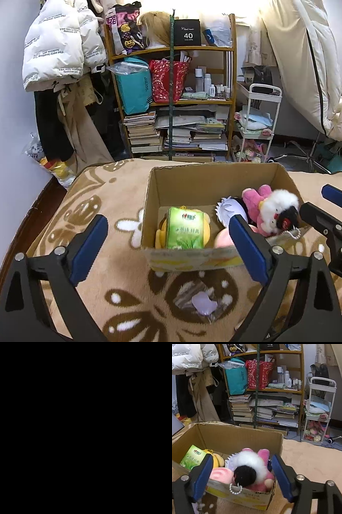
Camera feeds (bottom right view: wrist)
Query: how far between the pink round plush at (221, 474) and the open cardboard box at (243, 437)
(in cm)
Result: Straight line: 12.0 cm.
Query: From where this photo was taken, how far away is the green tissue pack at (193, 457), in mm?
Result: 220 mm or so.
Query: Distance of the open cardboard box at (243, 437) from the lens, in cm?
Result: Roughly 27.1 cm.
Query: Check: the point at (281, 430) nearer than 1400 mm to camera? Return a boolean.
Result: true
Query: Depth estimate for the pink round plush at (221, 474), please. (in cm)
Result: Somewhere near 16.7 cm.
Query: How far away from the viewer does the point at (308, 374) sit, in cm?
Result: The camera is 82.1 cm from the point at (308, 374).
